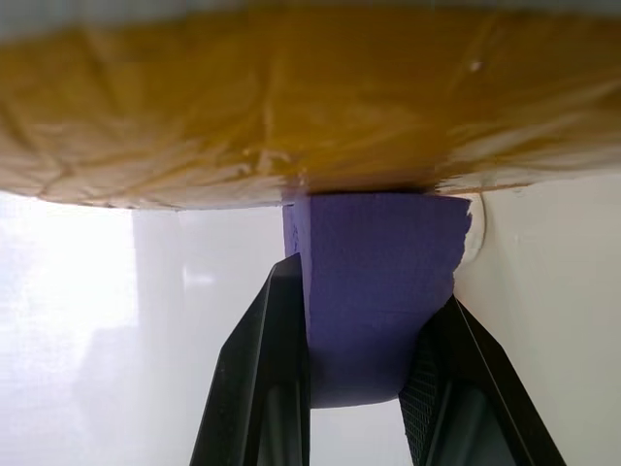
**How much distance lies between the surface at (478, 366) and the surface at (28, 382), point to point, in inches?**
20.3

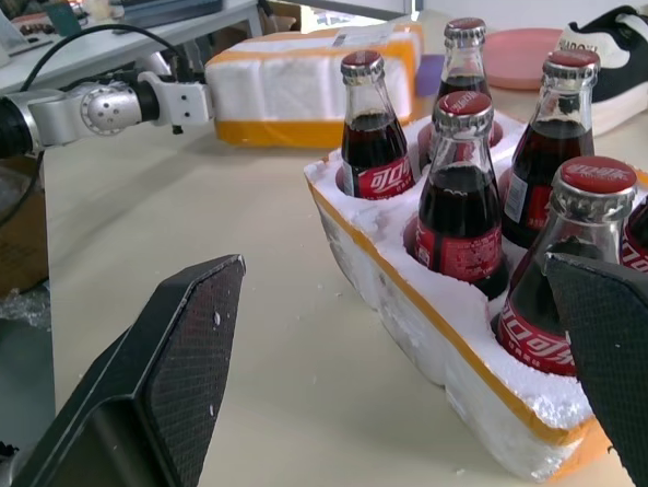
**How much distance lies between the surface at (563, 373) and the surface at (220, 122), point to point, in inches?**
19.9

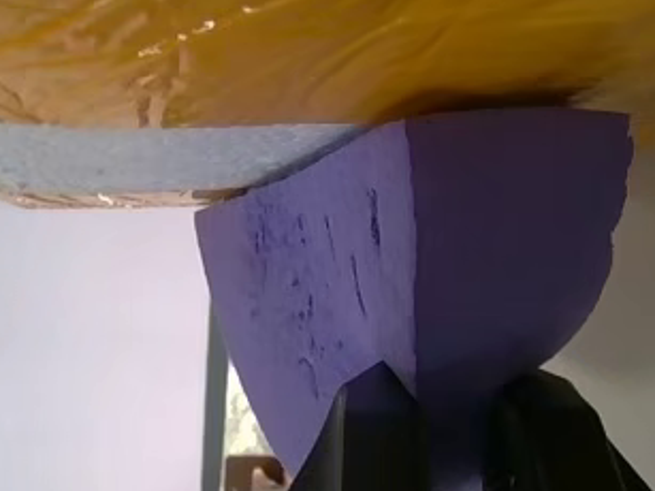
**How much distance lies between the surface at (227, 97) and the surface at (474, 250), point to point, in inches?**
1.0

